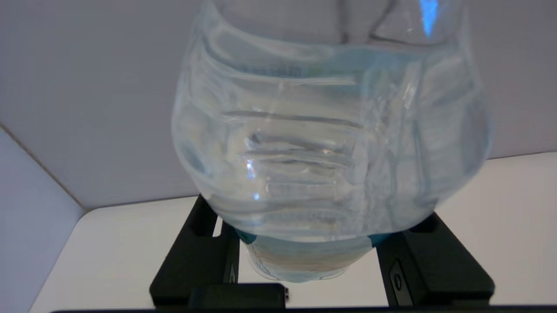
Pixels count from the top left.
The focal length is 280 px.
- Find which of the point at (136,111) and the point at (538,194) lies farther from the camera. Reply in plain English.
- Out of the point at (136,111) and the point at (538,194), the one further from the camera is the point at (538,194).
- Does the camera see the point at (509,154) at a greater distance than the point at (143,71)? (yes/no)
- yes
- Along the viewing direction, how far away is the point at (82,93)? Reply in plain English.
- The distance from the camera to the point at (82,93) comes out to 31.3 cm.
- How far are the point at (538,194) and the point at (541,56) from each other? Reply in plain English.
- The direct distance between the point at (538,194) and the point at (541,56) works out to 18.9 cm.
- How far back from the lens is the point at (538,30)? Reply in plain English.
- The distance from the camera to the point at (538,30) is 30.6 cm.
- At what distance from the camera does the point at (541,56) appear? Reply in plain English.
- From where the picture was taken, the point at (541,56) is about 33.0 cm away.
